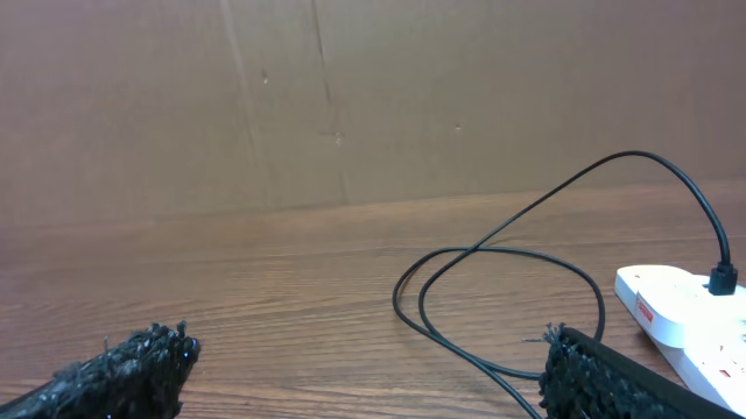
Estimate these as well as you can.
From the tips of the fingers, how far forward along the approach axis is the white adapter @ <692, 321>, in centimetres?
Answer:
13.2 cm
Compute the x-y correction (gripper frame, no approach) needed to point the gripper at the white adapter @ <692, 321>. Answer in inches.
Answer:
right 8.7 in, then down 4.2 in
